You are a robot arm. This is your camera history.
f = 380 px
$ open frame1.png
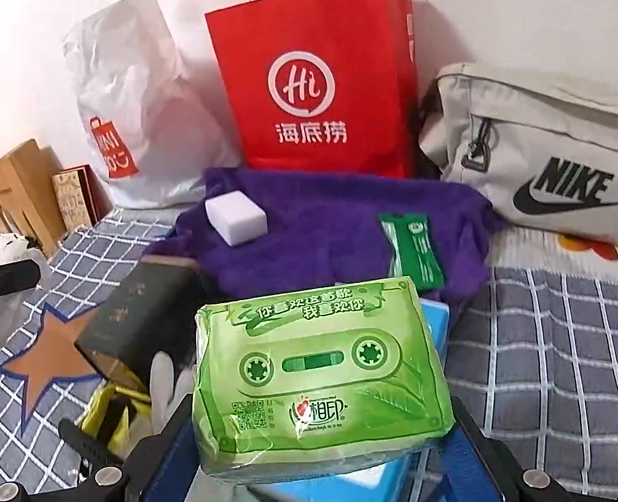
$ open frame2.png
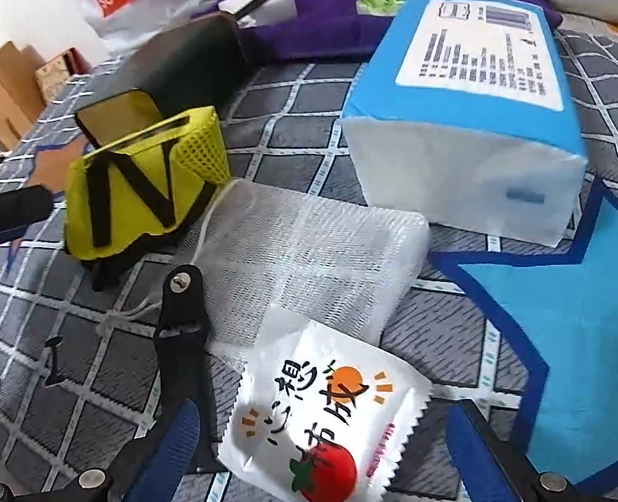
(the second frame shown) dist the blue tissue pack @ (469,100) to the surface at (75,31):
90.5 centimetres
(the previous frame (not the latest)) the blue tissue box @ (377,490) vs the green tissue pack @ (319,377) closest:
the green tissue pack
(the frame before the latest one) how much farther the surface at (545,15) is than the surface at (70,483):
11.8 centimetres
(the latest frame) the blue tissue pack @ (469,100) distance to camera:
11.7 centimetres
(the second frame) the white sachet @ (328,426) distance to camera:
11.1 centimetres
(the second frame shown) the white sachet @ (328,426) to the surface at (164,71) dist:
21.3 centimetres
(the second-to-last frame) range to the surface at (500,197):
38.7 centimetres
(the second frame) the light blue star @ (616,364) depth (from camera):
9.9 centimetres
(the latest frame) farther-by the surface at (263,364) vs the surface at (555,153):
2.9 centimetres
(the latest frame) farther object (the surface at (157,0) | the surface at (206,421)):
the surface at (157,0)
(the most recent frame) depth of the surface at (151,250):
19.1 centimetres
